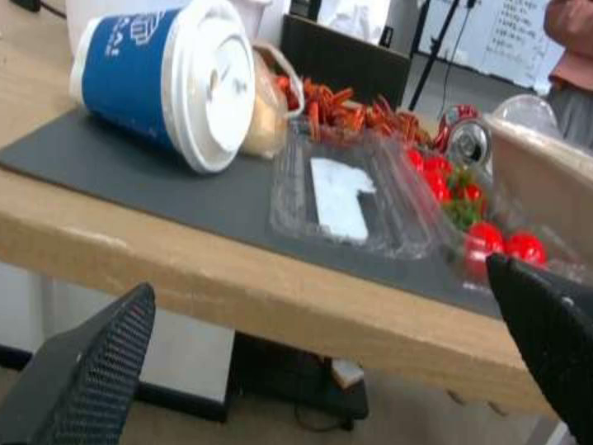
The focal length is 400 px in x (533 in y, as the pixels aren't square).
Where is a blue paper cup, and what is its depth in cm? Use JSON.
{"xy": [167, 74], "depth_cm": 23.1}
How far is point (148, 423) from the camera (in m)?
1.005
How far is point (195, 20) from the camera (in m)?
0.235
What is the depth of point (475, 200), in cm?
31.5
